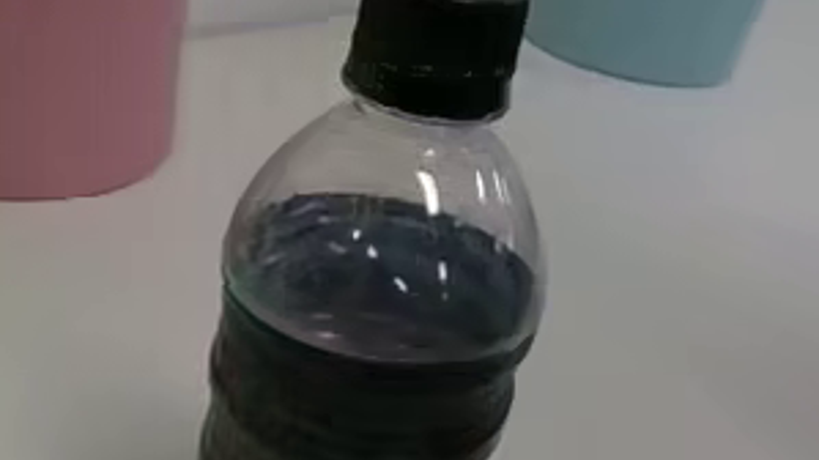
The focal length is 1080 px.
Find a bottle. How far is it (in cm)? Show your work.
Location: (379, 308)
Opposite edges: (223, 320), (522, 356)
Size in pixels = sqrt((522 - 223)^2 + (356 - 320)^2) = 301 px
Real size ≈ 6.2 cm
Depth = focal length * real size / size in pixels = 1080 * 6.2 / 301 = 22.2 cm
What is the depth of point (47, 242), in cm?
44.7
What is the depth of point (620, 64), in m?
0.676
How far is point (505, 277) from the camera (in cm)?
21.1
